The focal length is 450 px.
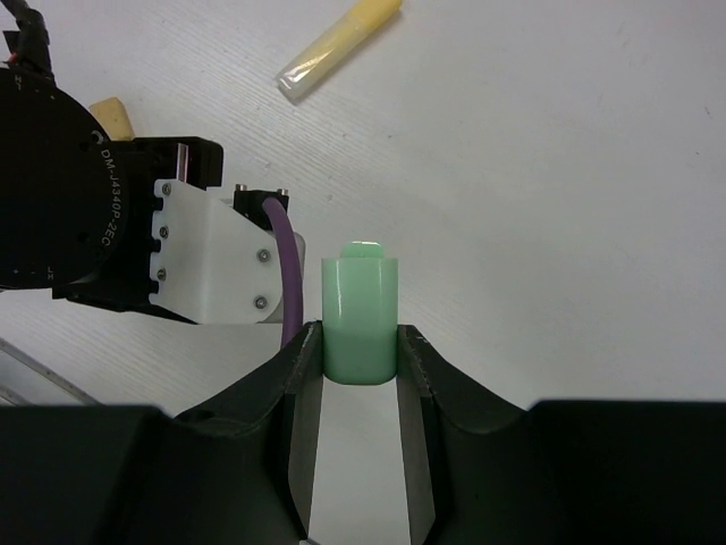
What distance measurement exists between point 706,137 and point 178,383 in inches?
18.09

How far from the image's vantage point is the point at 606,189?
353 millimetres

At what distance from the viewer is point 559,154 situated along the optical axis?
353mm

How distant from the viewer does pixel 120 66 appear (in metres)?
0.34

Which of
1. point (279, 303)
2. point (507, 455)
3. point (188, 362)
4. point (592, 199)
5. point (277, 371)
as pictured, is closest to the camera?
point (507, 455)

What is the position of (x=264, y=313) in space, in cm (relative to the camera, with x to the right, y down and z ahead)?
(-3.9, 1.8, 18.4)

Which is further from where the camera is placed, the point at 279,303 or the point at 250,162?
the point at 250,162

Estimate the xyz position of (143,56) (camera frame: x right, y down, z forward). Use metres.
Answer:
(-0.168, -0.167, 0.345)

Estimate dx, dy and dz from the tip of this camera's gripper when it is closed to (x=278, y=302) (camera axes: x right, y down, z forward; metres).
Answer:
(-0.034, -0.007, 0.038)

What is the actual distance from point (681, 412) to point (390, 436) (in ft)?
1.05

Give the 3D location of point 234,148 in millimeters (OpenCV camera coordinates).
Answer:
(-96, -94, 342)

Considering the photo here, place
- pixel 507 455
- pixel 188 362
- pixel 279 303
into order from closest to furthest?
pixel 507 455 < pixel 279 303 < pixel 188 362

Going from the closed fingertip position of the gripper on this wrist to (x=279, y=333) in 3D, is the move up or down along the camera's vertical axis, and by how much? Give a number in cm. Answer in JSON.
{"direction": "down", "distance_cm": 2.6}

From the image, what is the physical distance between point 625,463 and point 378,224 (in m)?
0.32

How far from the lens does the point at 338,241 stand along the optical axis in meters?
0.34

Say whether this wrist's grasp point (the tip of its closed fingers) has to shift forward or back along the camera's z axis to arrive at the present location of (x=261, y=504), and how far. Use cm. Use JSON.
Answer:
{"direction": "back", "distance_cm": 8.7}

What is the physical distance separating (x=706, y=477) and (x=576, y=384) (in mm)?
349

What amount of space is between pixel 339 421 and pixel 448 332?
0.346ft

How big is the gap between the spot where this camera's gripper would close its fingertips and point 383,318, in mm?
18

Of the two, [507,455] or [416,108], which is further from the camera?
[416,108]

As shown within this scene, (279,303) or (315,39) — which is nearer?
(279,303)

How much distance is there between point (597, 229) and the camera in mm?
350

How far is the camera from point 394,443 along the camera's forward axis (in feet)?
1.09

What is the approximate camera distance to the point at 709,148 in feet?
1.18

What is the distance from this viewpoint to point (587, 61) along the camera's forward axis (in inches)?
14.18

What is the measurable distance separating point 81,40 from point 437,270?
329 mm

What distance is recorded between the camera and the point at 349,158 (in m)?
0.35
